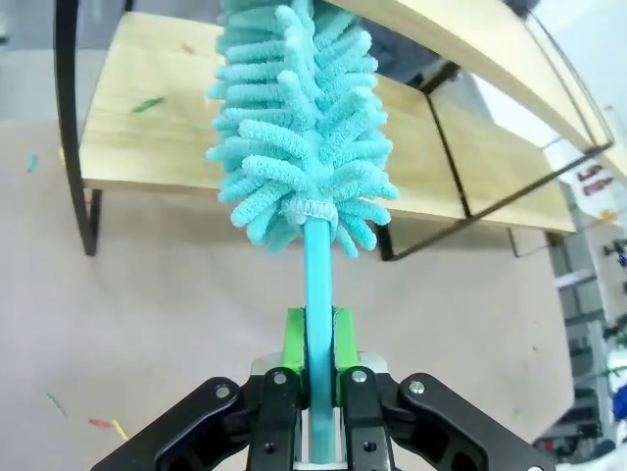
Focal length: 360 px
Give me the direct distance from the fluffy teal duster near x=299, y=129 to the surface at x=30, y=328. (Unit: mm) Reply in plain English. Looks like 345 millimeters.
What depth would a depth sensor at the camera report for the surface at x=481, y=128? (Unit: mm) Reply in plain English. About 514 millimeters from the camera.
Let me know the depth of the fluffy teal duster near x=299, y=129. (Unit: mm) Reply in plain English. About 132 millimeters.
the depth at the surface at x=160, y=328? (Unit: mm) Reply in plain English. About 348 millimeters.
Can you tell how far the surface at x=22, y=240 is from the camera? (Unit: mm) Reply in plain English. It's 295 millimeters away.
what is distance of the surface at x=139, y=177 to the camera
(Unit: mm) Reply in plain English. Its depth is about 229 millimeters.
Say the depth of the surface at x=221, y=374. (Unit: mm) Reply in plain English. I'd say 363 millimeters.
